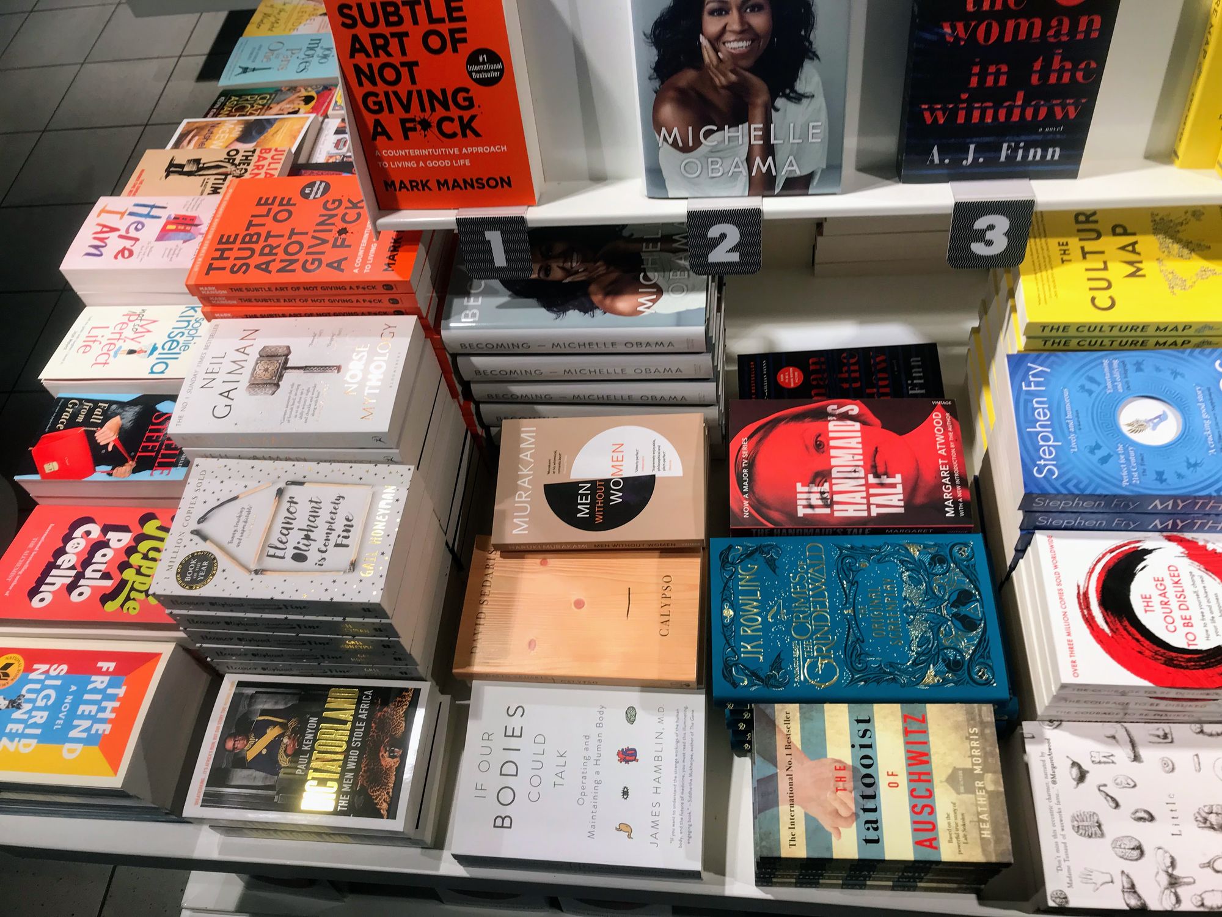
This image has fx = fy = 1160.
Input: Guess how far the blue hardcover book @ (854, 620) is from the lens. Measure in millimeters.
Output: roughly 883 mm
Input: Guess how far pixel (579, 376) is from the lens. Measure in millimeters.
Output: roughly 986 mm
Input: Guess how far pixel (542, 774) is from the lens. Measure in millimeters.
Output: roughly 886 mm
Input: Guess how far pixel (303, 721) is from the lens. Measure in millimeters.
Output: roughly 915 mm
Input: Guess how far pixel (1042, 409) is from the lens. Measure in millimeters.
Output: roughly 861 mm
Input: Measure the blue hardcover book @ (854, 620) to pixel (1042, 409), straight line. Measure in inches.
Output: roughly 8.2 in
